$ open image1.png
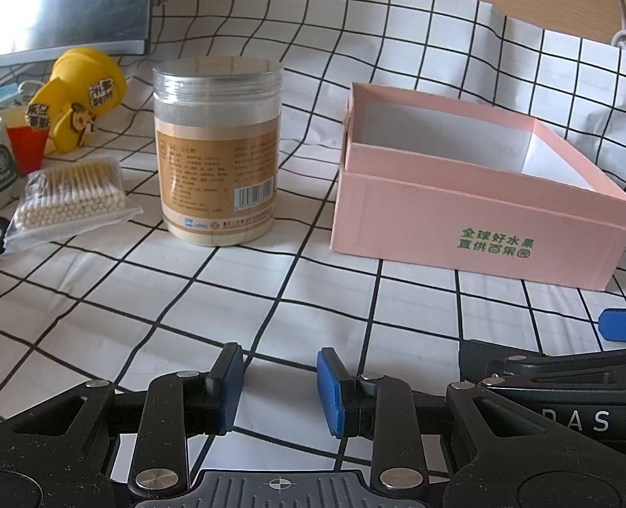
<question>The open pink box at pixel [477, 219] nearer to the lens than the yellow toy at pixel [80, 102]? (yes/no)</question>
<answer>yes</answer>
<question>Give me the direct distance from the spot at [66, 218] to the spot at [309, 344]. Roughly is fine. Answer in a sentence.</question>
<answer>It comes to 7 inches.</answer>
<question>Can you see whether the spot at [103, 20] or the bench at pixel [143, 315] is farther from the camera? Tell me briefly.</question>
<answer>The spot at [103, 20].</answer>
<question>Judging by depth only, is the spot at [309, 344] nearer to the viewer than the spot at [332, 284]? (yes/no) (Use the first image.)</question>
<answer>yes</answer>
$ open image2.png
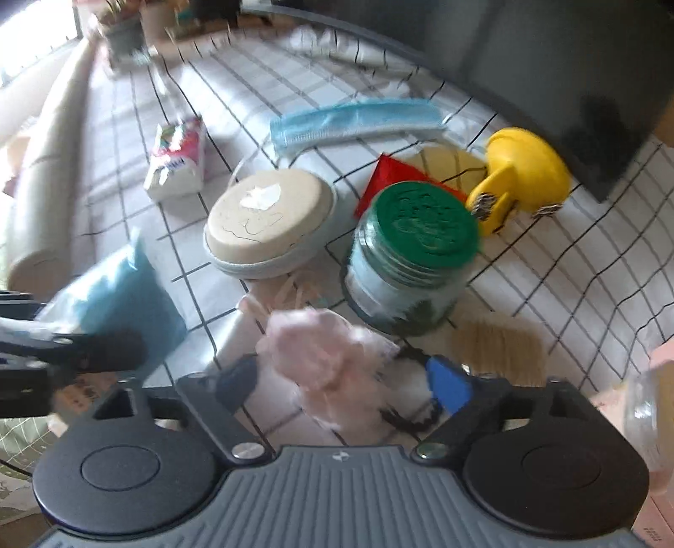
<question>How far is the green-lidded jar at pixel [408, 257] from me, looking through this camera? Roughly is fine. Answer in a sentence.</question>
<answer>The green-lidded jar at pixel [408, 257] sits about 6 inches away.</answer>
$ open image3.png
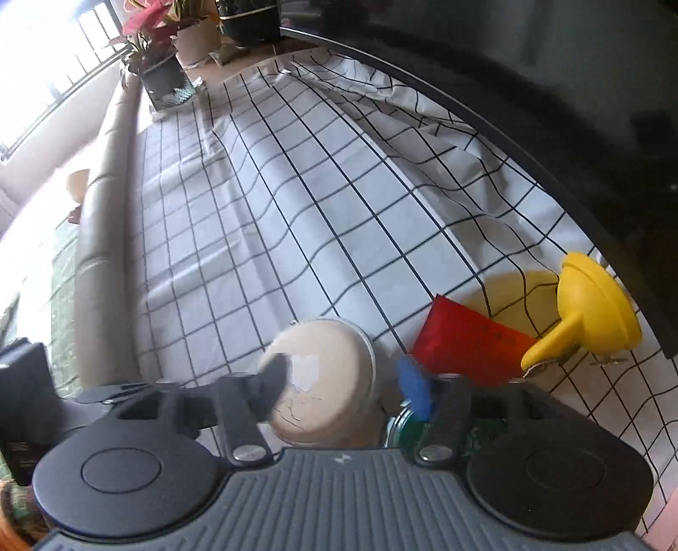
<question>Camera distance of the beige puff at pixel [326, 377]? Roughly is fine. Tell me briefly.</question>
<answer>8 inches from the camera.</answer>
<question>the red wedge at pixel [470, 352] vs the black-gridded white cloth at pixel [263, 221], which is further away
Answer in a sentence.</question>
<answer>The black-gridded white cloth is further away.</answer>
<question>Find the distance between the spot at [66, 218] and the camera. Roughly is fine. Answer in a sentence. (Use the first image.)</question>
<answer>It's roughly 9 inches from the lens.</answer>
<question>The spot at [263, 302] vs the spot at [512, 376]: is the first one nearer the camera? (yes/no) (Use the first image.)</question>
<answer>no</answer>
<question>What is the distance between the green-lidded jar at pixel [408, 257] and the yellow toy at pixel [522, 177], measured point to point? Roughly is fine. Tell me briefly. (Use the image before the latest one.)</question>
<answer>Roughly 6 inches.</answer>
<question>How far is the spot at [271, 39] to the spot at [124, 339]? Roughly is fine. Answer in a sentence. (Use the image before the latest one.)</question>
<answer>I get 27 inches.</answer>
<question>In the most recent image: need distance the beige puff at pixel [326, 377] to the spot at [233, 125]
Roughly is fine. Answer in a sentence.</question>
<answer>The distance is about 15 inches.</answer>
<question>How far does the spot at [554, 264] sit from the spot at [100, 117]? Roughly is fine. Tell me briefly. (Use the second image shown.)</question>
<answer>Close to 26 inches.</answer>
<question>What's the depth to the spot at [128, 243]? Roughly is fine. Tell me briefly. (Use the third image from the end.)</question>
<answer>Approximately 9 inches.</answer>
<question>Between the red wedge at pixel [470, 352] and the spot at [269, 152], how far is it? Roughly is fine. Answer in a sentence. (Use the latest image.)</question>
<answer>I get 12 inches.</answer>
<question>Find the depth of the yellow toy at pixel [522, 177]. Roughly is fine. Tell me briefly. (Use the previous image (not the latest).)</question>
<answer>9 inches or so.</answer>
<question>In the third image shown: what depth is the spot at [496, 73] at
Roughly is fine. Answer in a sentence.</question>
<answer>That's 7 inches.</answer>
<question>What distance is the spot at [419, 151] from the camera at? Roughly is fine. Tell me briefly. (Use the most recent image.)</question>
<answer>Roughly 13 inches from the viewpoint.</answer>
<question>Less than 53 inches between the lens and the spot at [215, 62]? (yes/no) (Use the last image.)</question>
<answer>yes</answer>
